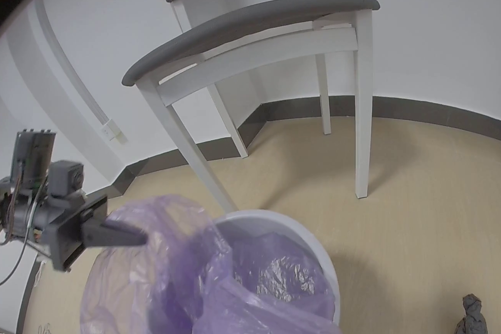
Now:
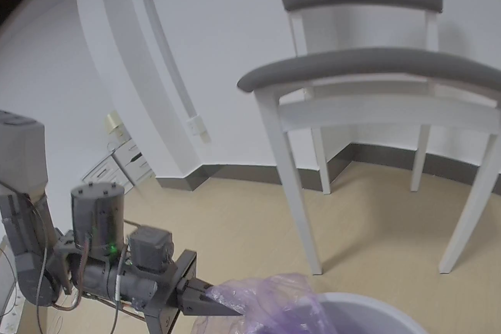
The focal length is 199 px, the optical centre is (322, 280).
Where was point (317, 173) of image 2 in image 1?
[230, 140]
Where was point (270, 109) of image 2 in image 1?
[152, 92]
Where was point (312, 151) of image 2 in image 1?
[220, 121]
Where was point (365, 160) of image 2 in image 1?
[279, 117]
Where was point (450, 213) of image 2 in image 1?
hidden
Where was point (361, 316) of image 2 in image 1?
[248, 229]
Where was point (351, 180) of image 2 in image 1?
[267, 139]
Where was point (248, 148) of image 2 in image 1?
[163, 136]
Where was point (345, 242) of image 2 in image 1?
[266, 194]
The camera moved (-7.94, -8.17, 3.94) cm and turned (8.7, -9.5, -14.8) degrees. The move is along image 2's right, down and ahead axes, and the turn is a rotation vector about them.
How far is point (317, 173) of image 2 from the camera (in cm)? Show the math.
In image 1: (230, 140)
Lens distortion: too large to triangulate
Estimated depth ≈ 66.8 cm
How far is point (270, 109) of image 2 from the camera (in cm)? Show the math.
In image 1: (152, 92)
Lens distortion: too large to triangulate
Estimated depth ≈ 21.0 cm
